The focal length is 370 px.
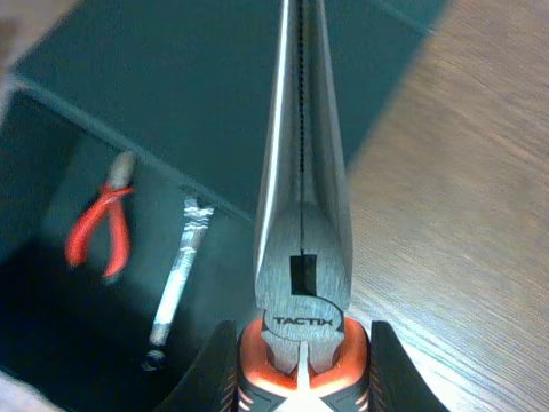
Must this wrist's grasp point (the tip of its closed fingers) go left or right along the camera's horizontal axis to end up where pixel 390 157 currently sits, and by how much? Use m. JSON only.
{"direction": "right", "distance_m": 0.080}

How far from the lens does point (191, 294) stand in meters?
0.317

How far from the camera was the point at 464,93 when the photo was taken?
0.257m

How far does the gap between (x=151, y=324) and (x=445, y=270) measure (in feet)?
0.817

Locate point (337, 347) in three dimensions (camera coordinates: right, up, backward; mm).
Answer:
(14, -31, -80)

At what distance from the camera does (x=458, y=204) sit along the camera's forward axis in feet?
0.883

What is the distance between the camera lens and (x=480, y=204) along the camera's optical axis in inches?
10.47

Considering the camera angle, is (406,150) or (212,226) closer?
(406,150)

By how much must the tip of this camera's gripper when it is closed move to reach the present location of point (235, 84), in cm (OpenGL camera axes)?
(-3.2, 11.1, -14.0)

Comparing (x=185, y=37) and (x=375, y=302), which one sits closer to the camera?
(x=185, y=37)

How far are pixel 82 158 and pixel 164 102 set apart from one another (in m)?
0.131

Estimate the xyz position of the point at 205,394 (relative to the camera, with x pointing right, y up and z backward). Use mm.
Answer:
(-12, -32, -64)

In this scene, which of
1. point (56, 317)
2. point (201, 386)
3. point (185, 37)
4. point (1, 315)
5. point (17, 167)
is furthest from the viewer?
point (56, 317)

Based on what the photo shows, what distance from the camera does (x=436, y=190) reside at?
271mm

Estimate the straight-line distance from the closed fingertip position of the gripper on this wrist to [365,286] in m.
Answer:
0.209

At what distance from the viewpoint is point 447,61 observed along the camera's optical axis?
25.7cm

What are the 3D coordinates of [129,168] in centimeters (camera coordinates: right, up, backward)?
(-11.6, 3.0, -31.0)

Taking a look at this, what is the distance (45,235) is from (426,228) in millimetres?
319

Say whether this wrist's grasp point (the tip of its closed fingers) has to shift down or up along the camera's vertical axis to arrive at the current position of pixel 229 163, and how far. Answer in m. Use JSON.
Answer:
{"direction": "up", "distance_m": 0.060}

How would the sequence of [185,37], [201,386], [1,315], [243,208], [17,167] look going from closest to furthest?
1. [201,386]
2. [243,208]
3. [185,37]
4. [17,167]
5. [1,315]

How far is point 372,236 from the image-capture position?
284 millimetres

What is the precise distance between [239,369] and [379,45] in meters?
0.237

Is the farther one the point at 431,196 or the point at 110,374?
the point at 110,374

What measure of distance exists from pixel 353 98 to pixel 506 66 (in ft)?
0.384

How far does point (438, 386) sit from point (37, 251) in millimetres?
360

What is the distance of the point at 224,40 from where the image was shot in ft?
0.799

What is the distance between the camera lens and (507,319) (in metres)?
0.274
